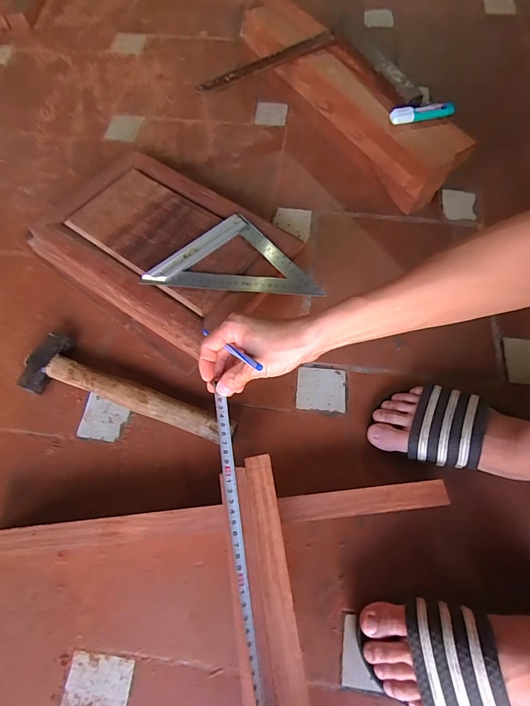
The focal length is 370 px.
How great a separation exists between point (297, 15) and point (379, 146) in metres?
0.373

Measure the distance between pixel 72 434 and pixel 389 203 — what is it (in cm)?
64.9

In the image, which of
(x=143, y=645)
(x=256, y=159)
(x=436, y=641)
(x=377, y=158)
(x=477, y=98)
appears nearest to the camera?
(x=436, y=641)

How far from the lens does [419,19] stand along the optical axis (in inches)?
36.50

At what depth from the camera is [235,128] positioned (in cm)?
76.2

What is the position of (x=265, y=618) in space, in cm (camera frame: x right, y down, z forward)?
(0.1, 24.4, 33.7)

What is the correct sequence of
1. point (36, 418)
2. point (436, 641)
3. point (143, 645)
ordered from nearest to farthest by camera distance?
point (436, 641)
point (143, 645)
point (36, 418)

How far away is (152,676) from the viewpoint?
40.5 centimetres

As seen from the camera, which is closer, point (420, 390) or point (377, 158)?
point (420, 390)

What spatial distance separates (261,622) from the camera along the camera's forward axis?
0.336 meters

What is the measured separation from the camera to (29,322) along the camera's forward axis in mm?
591

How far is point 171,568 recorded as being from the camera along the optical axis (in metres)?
0.449

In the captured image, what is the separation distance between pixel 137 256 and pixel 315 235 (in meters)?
0.300

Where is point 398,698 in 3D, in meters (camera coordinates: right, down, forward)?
(0.136, 0.352, 0.375)

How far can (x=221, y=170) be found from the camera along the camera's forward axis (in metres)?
0.720

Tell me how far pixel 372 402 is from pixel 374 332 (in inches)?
7.64

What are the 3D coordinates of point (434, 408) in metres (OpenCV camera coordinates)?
(0.216, 0.071, 0.468)

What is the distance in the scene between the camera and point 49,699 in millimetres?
398

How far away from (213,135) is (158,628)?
2.715 feet

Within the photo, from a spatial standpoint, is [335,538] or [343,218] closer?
[335,538]

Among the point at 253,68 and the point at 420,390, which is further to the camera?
the point at 253,68

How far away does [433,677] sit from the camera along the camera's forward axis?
361 millimetres

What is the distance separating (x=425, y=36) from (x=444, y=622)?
4.045 ft
